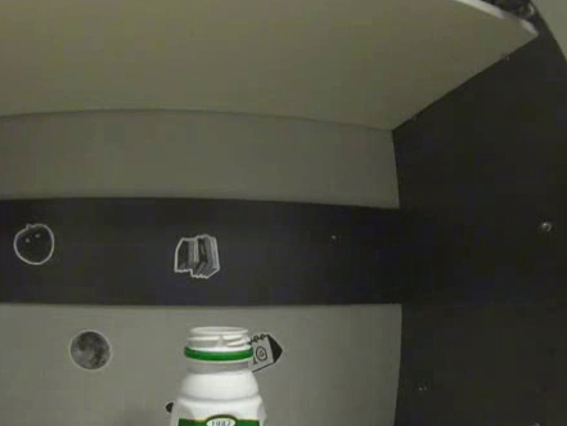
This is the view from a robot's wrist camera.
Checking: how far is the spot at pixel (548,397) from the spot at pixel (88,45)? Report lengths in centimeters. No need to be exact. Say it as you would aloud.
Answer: Forty-nine centimetres.
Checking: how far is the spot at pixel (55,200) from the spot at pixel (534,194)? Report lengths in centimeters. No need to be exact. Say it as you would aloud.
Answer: Forty-five centimetres.
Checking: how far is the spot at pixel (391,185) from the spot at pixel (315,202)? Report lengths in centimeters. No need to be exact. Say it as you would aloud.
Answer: Eleven centimetres.
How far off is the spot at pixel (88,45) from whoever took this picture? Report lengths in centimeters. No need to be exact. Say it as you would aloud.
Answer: Thirty centimetres.
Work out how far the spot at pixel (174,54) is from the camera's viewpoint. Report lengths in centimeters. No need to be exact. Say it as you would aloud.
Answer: Thirty-three centimetres.
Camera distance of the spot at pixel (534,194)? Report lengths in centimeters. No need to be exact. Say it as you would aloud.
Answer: Twenty-nine centimetres.
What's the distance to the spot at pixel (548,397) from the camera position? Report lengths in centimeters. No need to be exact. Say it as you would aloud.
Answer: Twenty-four centimetres.
